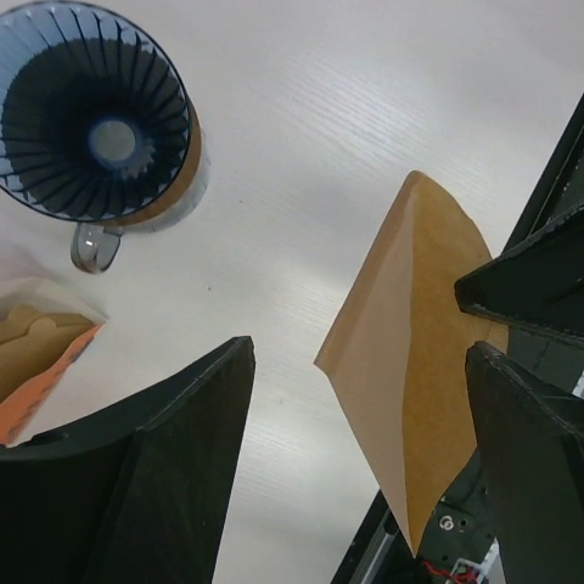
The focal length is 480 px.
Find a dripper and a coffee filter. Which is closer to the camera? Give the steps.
Dripper: at (76, 114), depth ≈ 26.5 cm
Coffee filter: at (415, 365), depth ≈ 17.3 cm
Compare the depths: 17.3 < 26.5
Closer to the camera: coffee filter
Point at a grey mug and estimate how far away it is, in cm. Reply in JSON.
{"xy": [177, 189], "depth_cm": 26.7}
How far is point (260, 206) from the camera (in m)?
0.388
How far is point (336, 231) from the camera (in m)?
0.407
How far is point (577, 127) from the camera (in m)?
0.455
